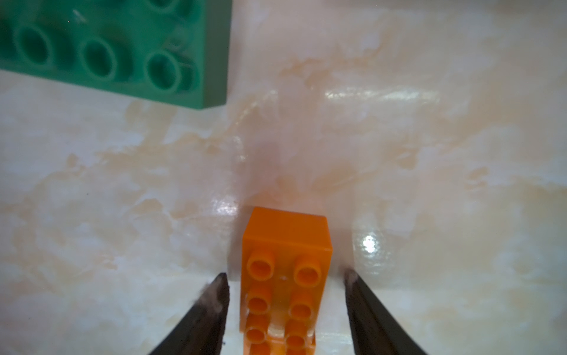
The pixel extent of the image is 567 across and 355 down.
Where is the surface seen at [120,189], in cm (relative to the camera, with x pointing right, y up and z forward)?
(-7.4, -0.7, 9.0)

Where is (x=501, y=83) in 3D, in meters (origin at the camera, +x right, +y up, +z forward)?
(0.073, 0.028, 0.067)

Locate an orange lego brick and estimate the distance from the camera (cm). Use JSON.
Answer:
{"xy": [285, 245], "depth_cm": 6.6}

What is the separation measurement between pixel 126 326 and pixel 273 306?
10.9 centimetres

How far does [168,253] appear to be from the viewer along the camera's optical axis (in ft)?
0.327

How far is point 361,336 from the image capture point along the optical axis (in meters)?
0.073

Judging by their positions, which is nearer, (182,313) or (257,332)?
(257,332)

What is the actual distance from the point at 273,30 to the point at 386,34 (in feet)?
0.121

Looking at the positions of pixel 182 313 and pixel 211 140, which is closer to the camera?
pixel 211 140

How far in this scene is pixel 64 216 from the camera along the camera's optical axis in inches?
3.80

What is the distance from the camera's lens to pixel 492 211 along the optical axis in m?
0.081

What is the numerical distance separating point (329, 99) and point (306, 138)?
1.5cm

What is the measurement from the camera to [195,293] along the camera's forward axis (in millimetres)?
107

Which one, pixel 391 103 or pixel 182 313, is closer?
pixel 391 103

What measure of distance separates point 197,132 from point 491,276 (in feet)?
0.470

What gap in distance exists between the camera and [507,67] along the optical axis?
0.065m

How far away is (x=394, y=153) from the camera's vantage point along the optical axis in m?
0.076

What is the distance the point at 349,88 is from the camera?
7.0 centimetres
